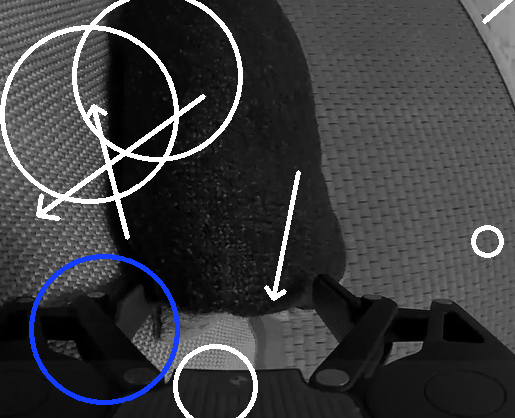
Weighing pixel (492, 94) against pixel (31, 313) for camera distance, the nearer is pixel (31, 313).
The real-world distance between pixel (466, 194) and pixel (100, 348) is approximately 16.2 inches.
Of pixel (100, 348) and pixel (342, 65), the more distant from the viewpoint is pixel (342, 65).
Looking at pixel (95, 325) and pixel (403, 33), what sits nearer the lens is pixel (95, 325).
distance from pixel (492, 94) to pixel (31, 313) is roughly 20.8 inches
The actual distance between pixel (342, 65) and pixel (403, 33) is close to 4.7 inches.
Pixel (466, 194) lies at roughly 13.7 inches from the camera.
